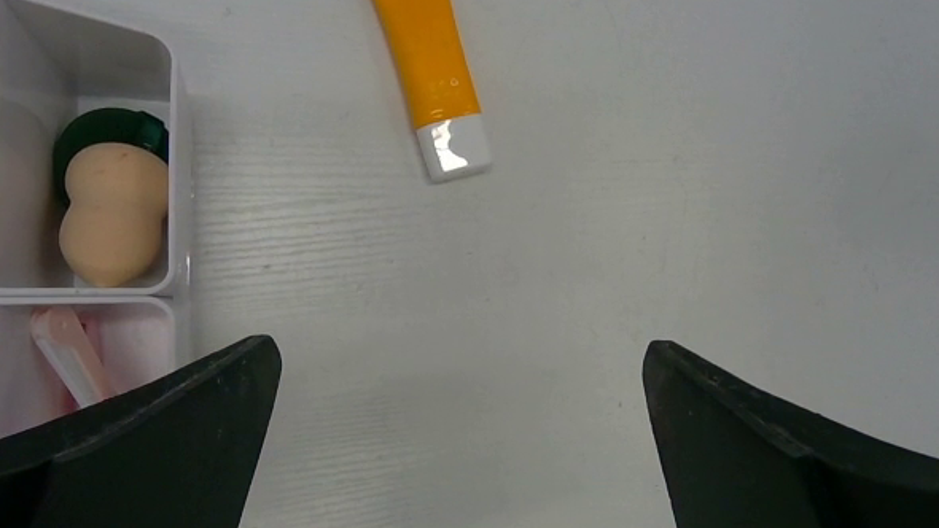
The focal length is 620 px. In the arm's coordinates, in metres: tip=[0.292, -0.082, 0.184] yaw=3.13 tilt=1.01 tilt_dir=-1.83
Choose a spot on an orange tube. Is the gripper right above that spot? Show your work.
Orange tube: at (430, 69)
Spot straight below the gripper: (349, 337)
Error right in the picture ~ 0.033 m
Error up in the picture ~ 0.132 m
Picture right, in the arm's axes = (cos(yaw), sin(yaw)) = (cos(3.13), sin(3.13)) = (-1.000, 0.012)
Picture up, in the arm's axes = (-sin(yaw), cos(yaw)) = (-0.012, -1.000)
Move = error right * picture right + error up * picture up = 0.033 * (-1.000, 0.012) + 0.132 * (-0.012, -1.000) = (-0.035, -0.132) m
New position = tip + move = (0.292, -0.082) + (-0.035, -0.132) = (0.257, -0.214) m
Distance to move = sqrt((-0.035)**2 + (-0.132)**2) = 0.137 m
Lined up (within 0.02 m)? 0.137 >= 0.02, so no
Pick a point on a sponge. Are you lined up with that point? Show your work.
Sponge: at (107, 221)
Spot straight below the gripper: (349, 337)
Error right in the picture ~ -0.095 m
Error up in the picture ~ 0.041 m
Picture right, in the arm's axes = (cos(yaw), sin(yaw)) = (cos(3.13), sin(3.13)) = (-1.000, 0.012)
Picture up, in the arm's axes = (-sin(yaw), cos(yaw)) = (-0.012, -1.000)
Move = error right * picture right + error up * picture up = -0.095 * (-1.000, 0.012) + 0.041 * (-0.012, -1.000) = (0.095, -0.042) m
New position = tip + move = (0.292, -0.082) + (0.095, -0.042) = (0.387, -0.124) m
Distance to move = sqrt(0.095**2 + (-0.042)**2) = 0.104 m
Lined up (within 0.02 m)? 0.104 >= 0.02, so no
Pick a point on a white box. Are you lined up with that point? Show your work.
White box: at (174, 126)
Spot straight below the gripper: (349, 337)
Error right in the picture ~ -0.075 m
Error up in the picture ~ 0.075 m
Picture right, in the arm's axes = (cos(yaw), sin(yaw)) = (cos(3.13), sin(3.13)) = (-1.000, 0.012)
Picture up, in the arm's axes = (-sin(yaw), cos(yaw)) = (-0.012, -1.000)
Move = error right * picture right + error up * picture up = -0.075 * (-1.000, 0.012) + 0.075 * (-0.012, -1.000) = (0.074, -0.076) m
New position = tip + move = (0.292, -0.082) + (0.074, -0.076) = (0.366, -0.158) m
Distance to move = sqrt(0.074**2 + (-0.076)**2) = 0.106 m
Lined up (within 0.02 m)? 0.106 >= 0.02, so no
